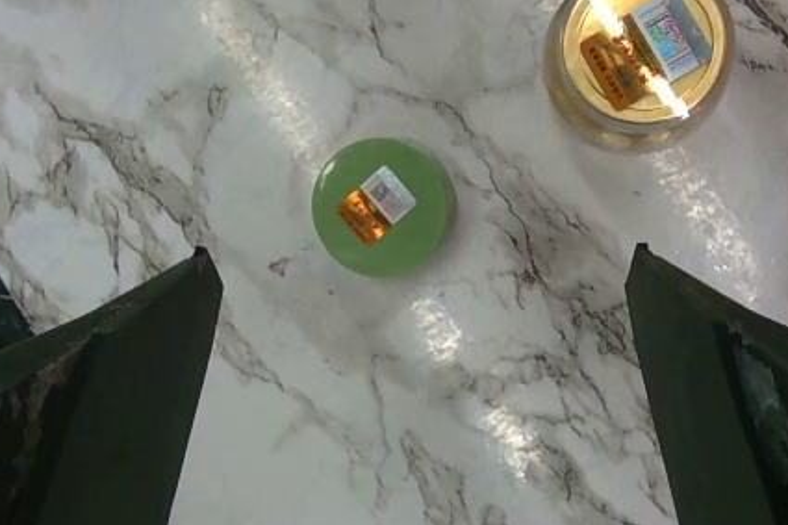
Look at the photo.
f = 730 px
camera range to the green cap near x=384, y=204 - 25.6 cm
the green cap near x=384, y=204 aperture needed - 5.1 cm
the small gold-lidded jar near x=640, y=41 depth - 16.4 cm
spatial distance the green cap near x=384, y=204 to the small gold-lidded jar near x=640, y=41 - 12.0 cm
